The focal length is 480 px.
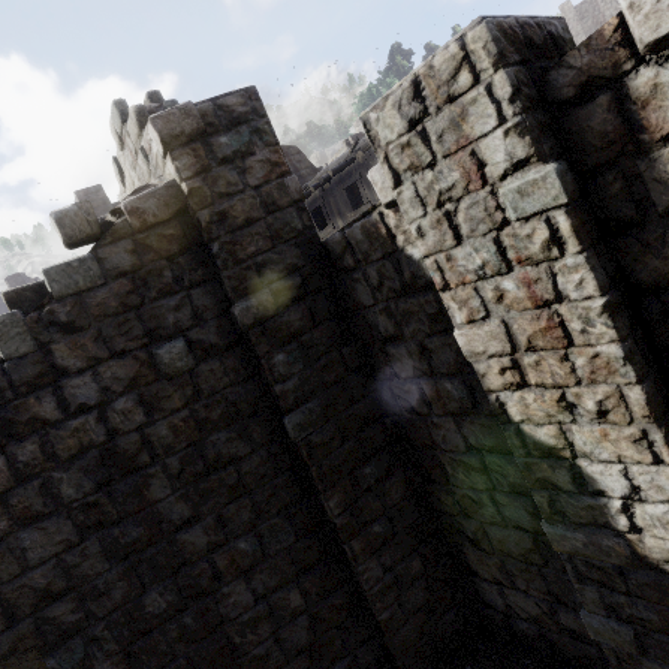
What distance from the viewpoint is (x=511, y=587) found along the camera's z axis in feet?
19.1

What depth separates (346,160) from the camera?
56.5 feet

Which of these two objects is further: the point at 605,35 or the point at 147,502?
the point at 147,502

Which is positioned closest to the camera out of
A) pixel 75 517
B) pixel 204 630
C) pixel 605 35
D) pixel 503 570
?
pixel 605 35

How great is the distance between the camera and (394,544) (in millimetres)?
6110

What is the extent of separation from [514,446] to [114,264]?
453cm

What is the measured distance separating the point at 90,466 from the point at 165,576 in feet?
4.93

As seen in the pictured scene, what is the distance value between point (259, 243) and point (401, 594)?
474 cm

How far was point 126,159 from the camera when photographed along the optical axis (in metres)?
8.47

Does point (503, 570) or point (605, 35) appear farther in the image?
point (503, 570)

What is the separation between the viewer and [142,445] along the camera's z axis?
5280mm

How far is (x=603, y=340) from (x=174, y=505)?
4600 mm

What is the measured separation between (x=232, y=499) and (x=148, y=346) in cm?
203

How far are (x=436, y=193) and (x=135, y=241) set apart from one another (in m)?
3.40

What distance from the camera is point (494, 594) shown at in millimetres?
6111

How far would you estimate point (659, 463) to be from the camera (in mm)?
3483

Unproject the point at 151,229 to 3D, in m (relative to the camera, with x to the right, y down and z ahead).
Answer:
(-2.09, -1.20, 5.42)

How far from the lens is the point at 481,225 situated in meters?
3.71

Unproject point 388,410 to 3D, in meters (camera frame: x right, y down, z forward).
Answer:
(0.68, 0.97, 6.14)

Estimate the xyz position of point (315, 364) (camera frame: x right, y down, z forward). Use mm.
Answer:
(-243, 360, 5794)

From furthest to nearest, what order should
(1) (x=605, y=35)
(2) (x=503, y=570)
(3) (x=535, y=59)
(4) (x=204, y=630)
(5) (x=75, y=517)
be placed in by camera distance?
(2) (x=503, y=570)
(4) (x=204, y=630)
(5) (x=75, y=517)
(3) (x=535, y=59)
(1) (x=605, y=35)

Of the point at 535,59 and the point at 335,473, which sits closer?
the point at 535,59

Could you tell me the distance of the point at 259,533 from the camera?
5731mm
